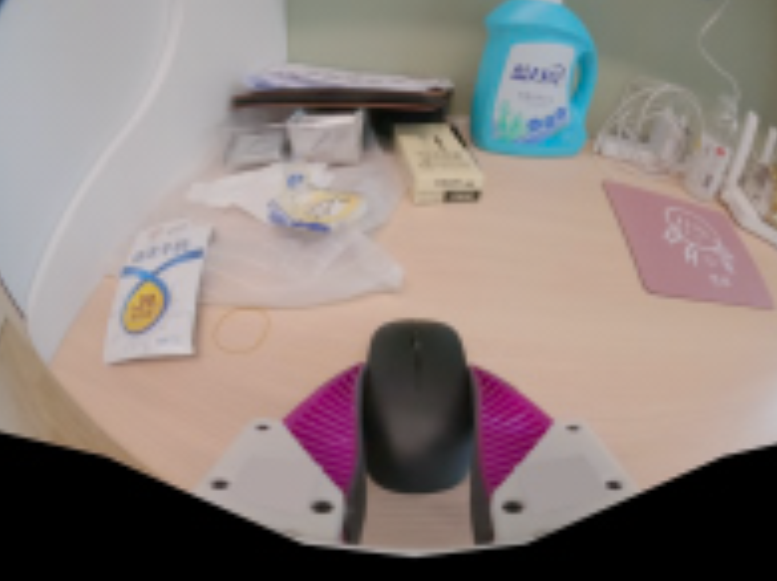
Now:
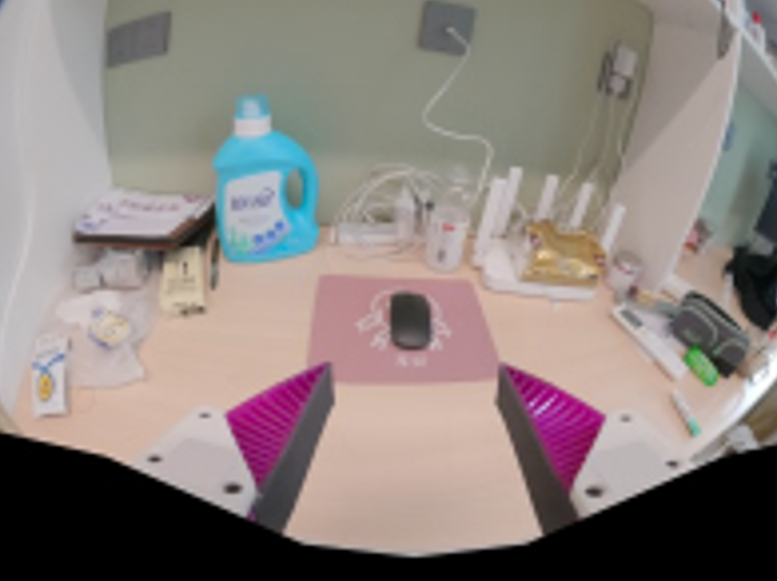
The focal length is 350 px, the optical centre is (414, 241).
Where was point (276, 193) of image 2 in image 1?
[567, 72]
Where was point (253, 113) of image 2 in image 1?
out of view
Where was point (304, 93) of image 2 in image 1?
out of view
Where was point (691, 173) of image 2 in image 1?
out of view
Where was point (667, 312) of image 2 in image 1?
out of view
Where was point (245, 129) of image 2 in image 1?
out of view
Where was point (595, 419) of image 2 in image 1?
on the gripper
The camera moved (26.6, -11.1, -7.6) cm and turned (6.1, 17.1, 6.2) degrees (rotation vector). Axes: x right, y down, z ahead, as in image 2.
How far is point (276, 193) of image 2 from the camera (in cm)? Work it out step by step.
Match in image 1: (567, 72)
Lens distortion: too large to triangulate
Estimated depth: about 51.6 cm
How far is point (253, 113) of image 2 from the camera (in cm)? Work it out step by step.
Match in image 1: out of view, so can't triangulate
Estimated depth: about 45.0 cm
